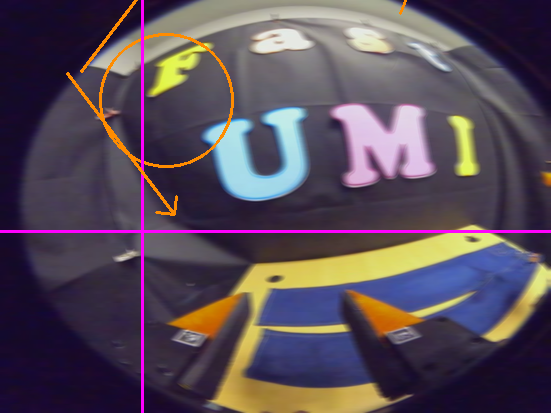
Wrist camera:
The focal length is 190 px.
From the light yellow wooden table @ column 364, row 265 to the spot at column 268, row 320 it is 39.2 cm.
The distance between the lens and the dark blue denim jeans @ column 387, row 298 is 36.1 cm.
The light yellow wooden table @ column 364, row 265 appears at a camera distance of 56.8 cm.
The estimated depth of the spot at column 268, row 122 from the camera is 48.4 cm.
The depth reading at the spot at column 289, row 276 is 61.7 cm.
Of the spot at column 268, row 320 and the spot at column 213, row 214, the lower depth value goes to the spot at column 268, row 320.
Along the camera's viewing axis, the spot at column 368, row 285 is 44.4 cm out.
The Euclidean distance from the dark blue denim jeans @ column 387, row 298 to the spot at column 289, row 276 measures 35.2 cm.
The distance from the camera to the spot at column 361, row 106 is 42.8 cm.
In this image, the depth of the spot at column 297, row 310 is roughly 41.8 cm.
